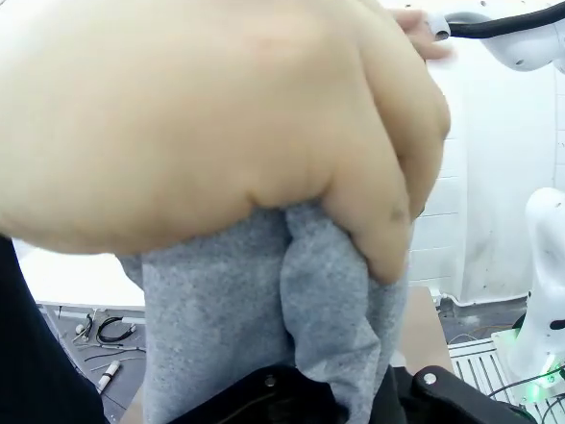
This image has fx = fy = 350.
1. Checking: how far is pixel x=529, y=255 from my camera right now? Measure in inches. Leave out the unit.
62.9
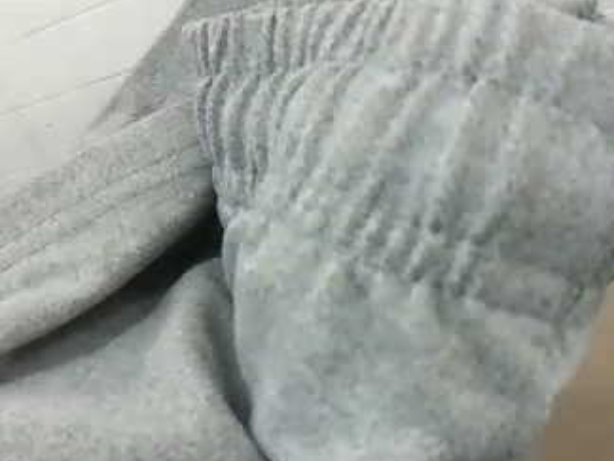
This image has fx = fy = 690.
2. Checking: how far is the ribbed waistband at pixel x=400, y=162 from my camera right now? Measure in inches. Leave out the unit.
3.7
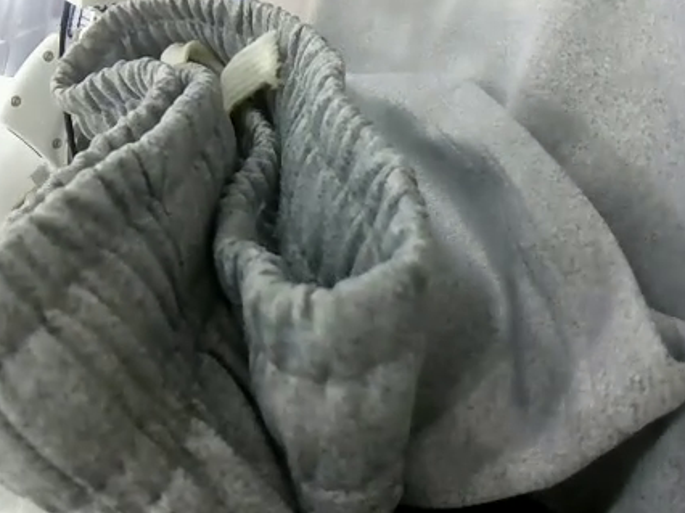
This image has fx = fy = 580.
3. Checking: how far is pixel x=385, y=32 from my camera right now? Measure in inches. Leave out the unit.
10.5
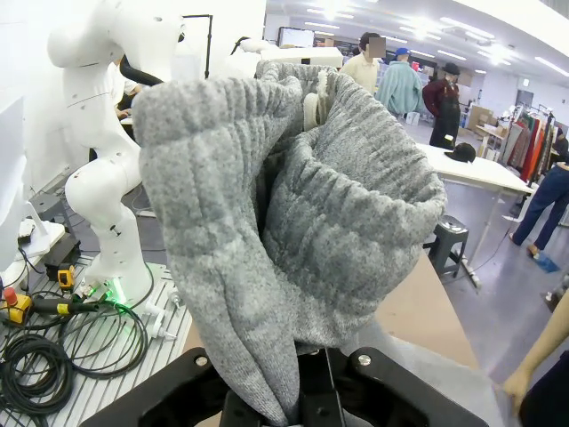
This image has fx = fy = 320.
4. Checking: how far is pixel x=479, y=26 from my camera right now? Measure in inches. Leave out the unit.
146.1
